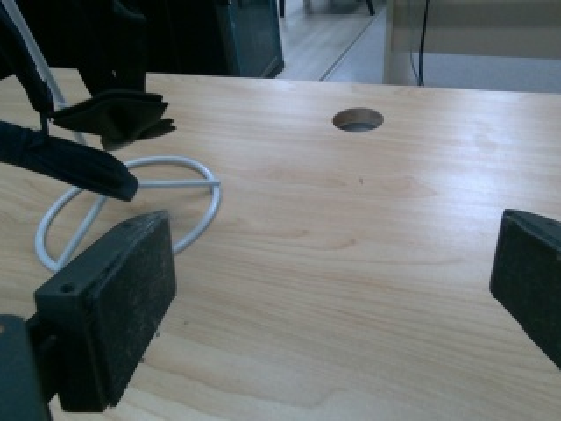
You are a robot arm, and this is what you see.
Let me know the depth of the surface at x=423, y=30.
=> 128.4 cm
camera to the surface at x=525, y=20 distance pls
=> 116.8 cm
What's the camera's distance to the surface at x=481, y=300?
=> 20.1 cm
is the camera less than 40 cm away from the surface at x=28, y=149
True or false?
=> True
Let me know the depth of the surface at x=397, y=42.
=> 136.9 cm
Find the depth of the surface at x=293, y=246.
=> 25.0 cm
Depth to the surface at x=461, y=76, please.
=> 192.1 cm
